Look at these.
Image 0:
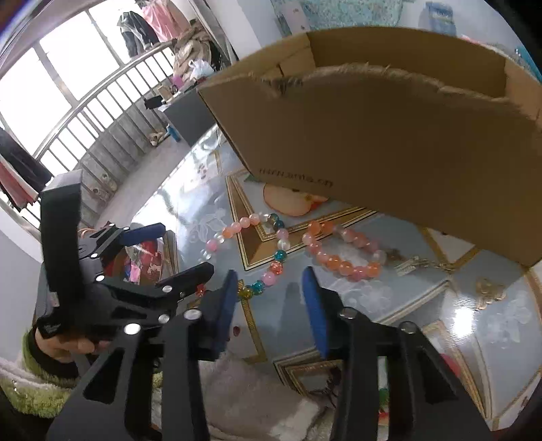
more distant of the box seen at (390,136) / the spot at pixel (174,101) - The spot at pixel (174,101).
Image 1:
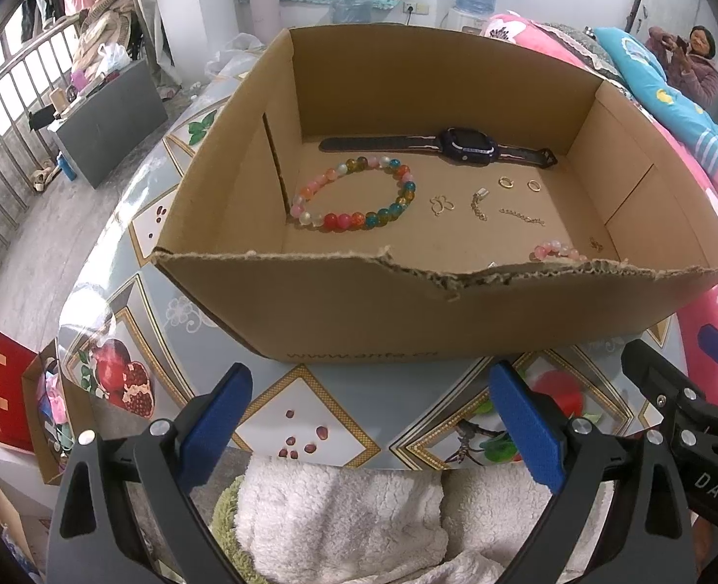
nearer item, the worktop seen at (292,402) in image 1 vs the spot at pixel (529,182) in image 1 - The worktop seen at (292,402) in image 1.
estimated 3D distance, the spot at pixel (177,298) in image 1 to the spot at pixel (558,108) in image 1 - 37.6cm.
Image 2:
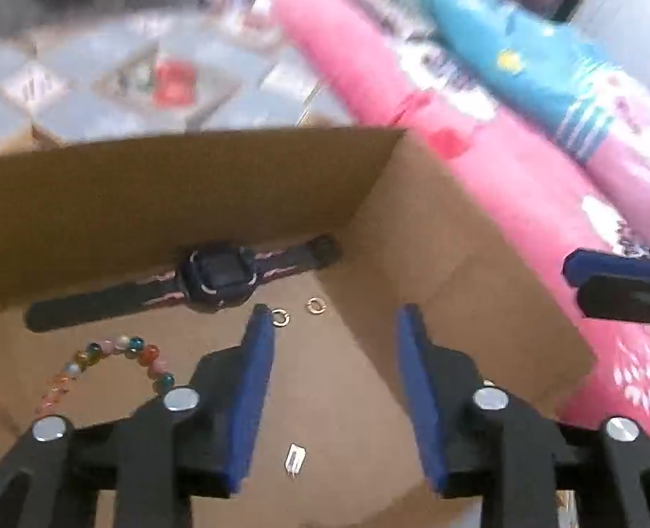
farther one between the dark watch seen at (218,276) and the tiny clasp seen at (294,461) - The dark watch.
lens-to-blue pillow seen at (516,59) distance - 67.6cm.
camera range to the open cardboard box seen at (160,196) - 24.4cm.
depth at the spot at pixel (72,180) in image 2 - 19.9cm.
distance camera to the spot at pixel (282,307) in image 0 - 13.8cm.
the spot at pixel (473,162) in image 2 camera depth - 49.9cm.
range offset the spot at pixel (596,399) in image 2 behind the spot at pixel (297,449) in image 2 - 12.2cm.
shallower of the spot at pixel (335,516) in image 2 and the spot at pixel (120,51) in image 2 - The spot at pixel (335,516) in image 2.
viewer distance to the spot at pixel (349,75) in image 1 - 20.4cm.
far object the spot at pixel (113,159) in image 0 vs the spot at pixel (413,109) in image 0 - The spot at pixel (113,159) in image 0.
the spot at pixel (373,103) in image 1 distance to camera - 22.9cm.
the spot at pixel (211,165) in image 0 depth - 27.4cm.
